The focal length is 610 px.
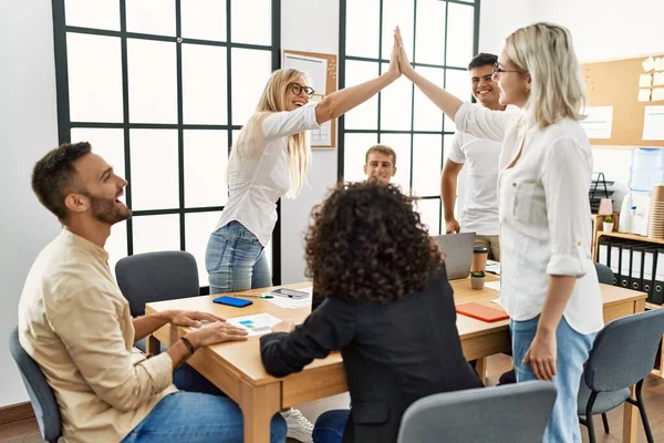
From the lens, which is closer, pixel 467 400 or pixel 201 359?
pixel 467 400

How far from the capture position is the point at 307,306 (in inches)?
92.9

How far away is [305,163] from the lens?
2994 millimetres

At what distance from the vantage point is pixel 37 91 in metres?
3.03

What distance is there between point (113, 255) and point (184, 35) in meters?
1.32

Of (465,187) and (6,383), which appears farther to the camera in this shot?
(465,187)

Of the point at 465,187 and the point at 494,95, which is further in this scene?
the point at 465,187

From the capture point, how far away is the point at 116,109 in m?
3.36

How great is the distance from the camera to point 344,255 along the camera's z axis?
57.2 inches

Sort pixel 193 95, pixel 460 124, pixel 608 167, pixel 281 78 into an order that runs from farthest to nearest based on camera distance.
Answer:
pixel 608 167, pixel 193 95, pixel 281 78, pixel 460 124

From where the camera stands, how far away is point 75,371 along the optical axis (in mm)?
1703

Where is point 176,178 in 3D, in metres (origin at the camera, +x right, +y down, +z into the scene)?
(-0.92, -0.25, 3.61)

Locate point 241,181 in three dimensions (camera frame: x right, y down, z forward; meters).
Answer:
(-0.41, -0.18, 2.79)

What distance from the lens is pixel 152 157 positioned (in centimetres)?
351

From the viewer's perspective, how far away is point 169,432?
5.77 feet

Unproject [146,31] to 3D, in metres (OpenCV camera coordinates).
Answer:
(-1.03, -1.05, 3.39)

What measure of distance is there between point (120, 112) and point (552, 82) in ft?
8.09

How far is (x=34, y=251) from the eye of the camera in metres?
3.08

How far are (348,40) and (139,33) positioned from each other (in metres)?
1.42

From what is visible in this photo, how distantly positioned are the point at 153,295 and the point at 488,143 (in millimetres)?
1880

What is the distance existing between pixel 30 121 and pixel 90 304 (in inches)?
69.9

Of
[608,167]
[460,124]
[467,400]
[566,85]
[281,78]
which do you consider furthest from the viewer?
[608,167]

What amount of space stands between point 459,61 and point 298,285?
9.30ft
